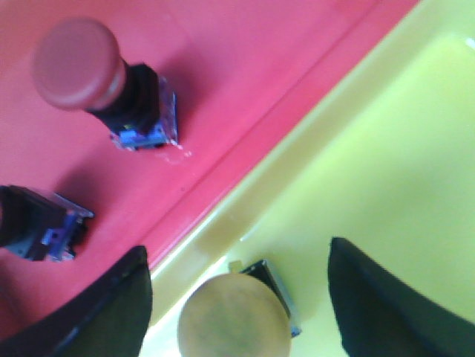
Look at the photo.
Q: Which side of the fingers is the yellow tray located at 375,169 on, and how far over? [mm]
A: 70 to the right
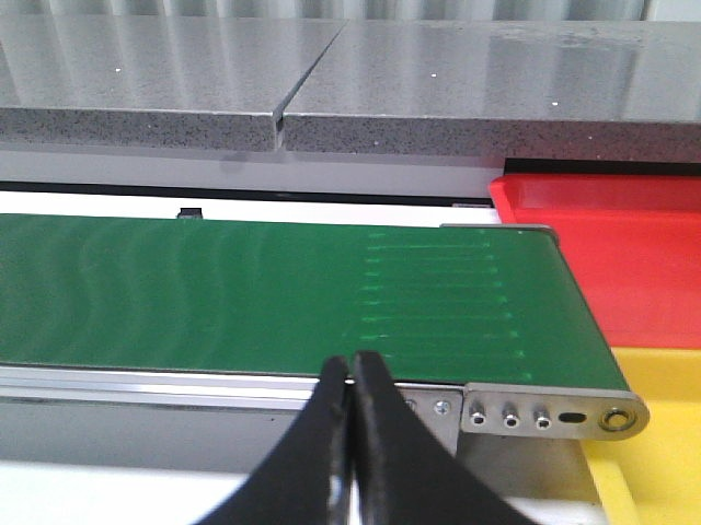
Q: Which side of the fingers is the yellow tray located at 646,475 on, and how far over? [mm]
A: 152 to the right
